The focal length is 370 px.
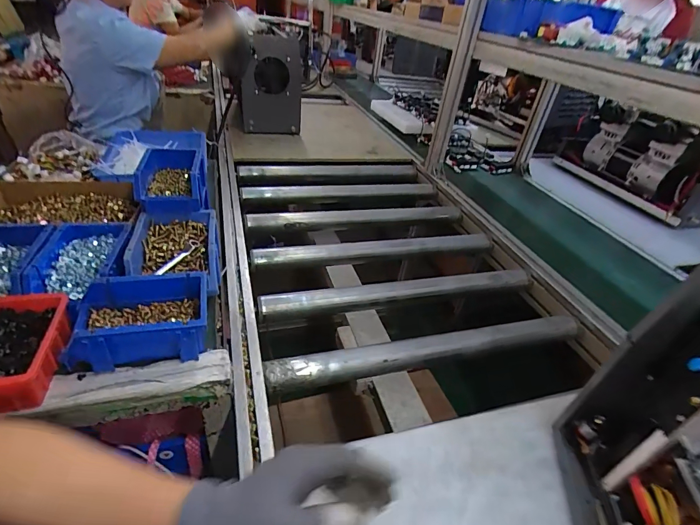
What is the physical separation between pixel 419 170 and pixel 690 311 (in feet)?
3.133

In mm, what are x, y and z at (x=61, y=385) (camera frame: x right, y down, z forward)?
(-340, 146, 441)

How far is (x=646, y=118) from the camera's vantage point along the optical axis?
46.38 inches

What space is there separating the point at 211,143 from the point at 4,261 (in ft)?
2.348

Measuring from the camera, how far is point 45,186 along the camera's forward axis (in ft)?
2.383

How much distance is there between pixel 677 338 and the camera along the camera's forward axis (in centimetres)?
37.5

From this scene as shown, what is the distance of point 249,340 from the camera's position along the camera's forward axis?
1.881 feet

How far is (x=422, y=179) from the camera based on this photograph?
4.022 feet

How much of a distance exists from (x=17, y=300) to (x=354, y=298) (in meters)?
0.491

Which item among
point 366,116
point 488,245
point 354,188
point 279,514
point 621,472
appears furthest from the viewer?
point 366,116

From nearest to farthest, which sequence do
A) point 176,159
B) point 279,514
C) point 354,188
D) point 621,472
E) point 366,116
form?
point 279,514 → point 621,472 → point 176,159 → point 354,188 → point 366,116

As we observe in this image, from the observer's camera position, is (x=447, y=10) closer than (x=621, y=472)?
No

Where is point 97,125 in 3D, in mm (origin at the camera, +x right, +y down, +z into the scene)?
(-818, -444, 1210)

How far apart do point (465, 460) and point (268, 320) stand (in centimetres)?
105.6

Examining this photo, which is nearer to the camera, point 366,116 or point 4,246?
point 4,246

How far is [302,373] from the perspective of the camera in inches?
21.68

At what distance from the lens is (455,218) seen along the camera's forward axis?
3.422 ft

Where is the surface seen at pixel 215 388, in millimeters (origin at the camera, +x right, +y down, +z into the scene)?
(-167, 156, 464)

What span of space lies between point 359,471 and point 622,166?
138.4 cm

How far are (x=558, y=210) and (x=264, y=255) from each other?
91.1cm

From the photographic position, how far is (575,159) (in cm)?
138.8

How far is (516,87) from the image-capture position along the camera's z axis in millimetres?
1622

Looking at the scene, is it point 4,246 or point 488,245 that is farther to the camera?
point 488,245
